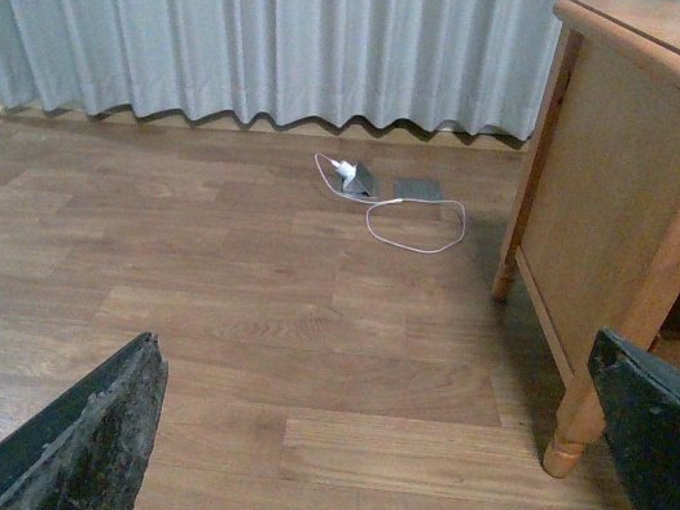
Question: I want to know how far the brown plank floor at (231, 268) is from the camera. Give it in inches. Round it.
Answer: That's 42 inches.

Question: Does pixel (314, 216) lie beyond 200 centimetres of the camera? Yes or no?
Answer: no

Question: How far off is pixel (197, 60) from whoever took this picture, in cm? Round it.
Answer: 161 centimetres, roughly.

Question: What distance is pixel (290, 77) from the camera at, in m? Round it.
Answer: Depth: 1.64 metres.

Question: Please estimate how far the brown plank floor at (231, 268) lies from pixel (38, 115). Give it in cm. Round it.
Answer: 125 centimetres or so.

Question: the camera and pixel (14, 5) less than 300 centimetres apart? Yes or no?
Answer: yes

